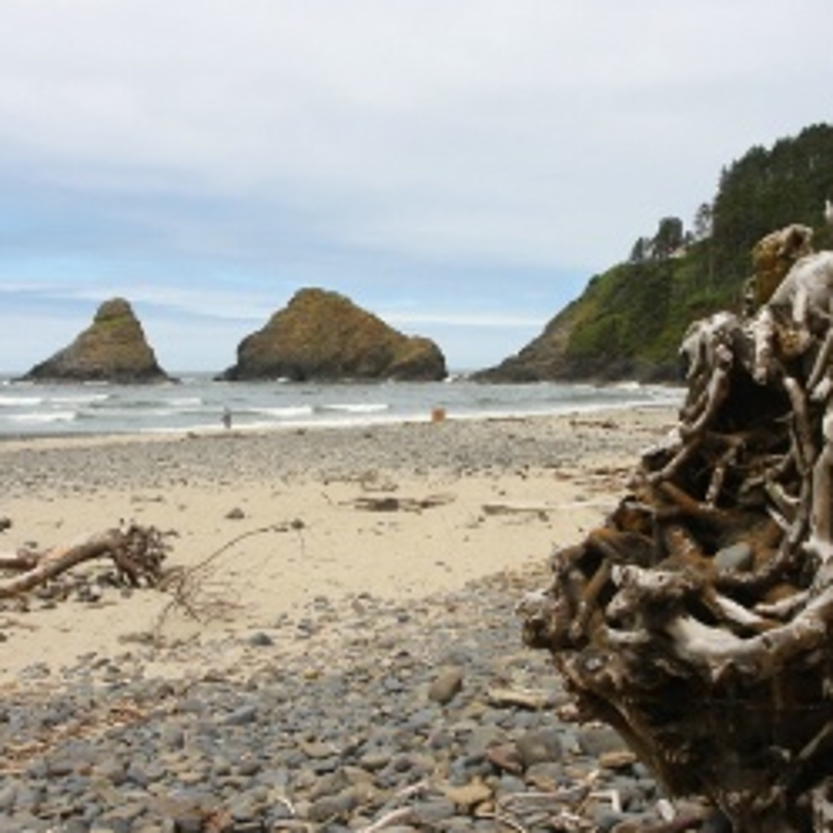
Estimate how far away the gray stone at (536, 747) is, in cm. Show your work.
Edges: (517, 752), (562, 743)
Actual size ≈ 22.2 cm
Apparent size = √((562 - 517)² + (752 - 743)²) = 46 px
Focal length ≈ 1010 px
Distance = focal length × actual size / apparent size = 1010 × 22.2 / 46 = 487.4 cm
